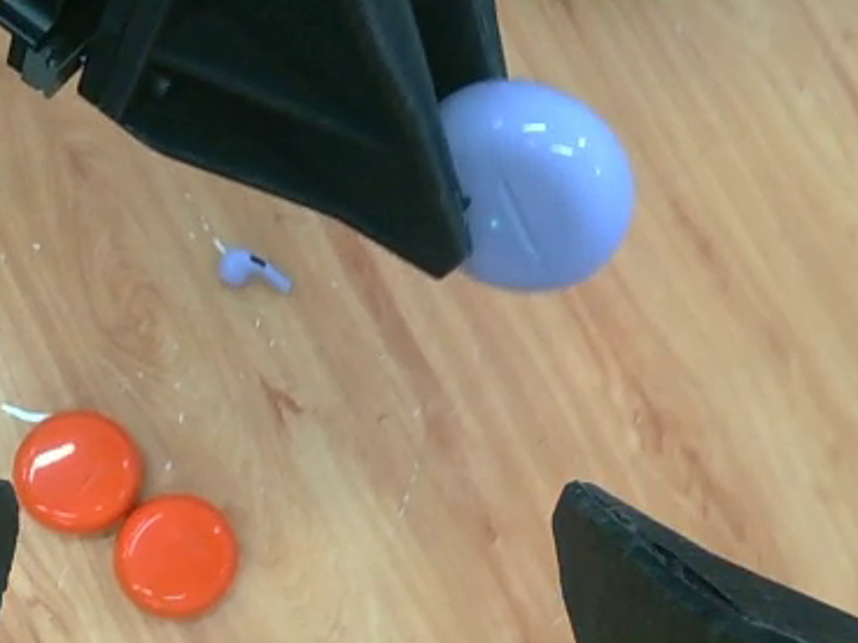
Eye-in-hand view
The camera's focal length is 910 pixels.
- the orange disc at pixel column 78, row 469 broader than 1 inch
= Yes
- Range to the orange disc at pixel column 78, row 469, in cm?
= 35.3
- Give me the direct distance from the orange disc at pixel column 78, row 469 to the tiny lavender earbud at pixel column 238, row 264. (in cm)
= 11.2
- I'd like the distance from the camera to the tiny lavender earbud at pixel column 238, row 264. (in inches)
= 15.6
